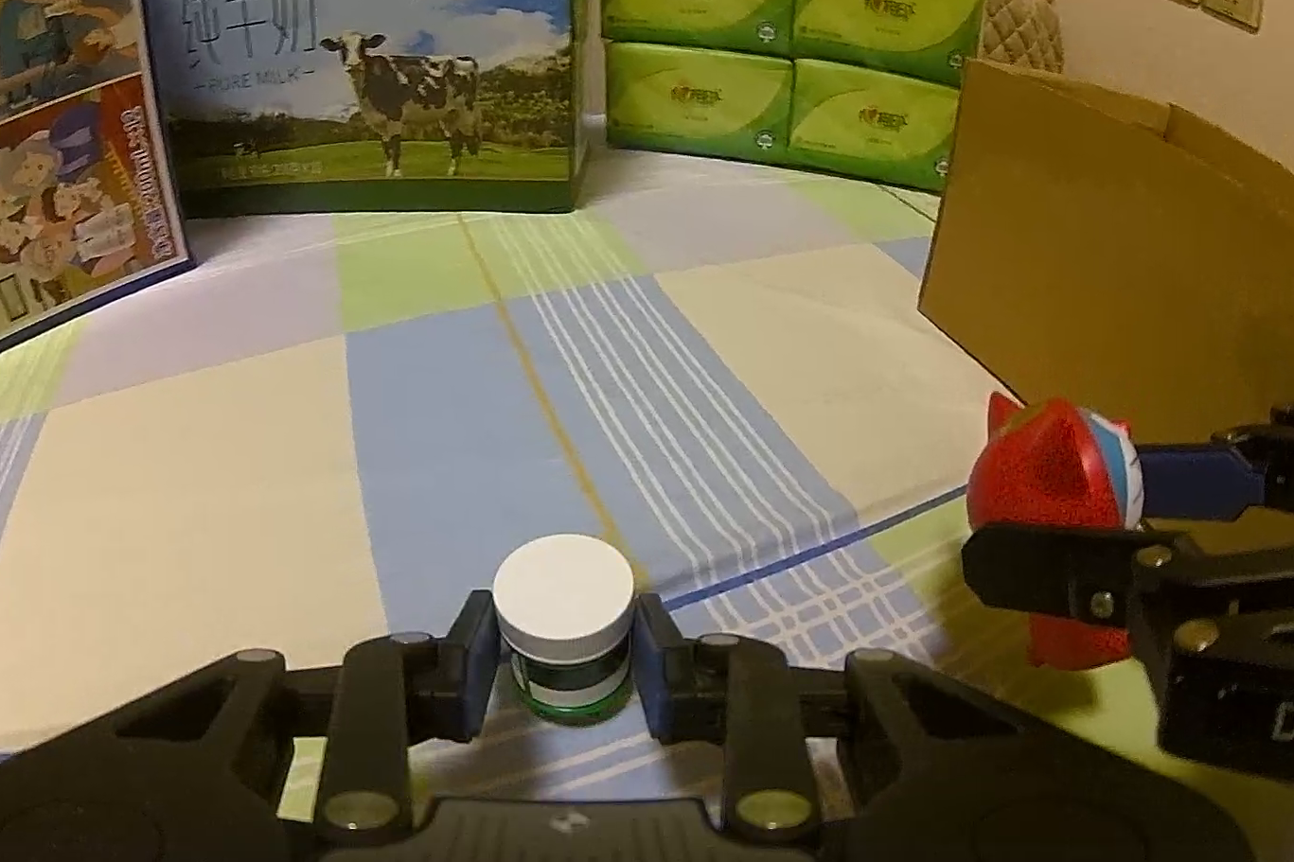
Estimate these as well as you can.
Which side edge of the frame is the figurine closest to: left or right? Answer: Right
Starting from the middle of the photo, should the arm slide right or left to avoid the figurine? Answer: Left
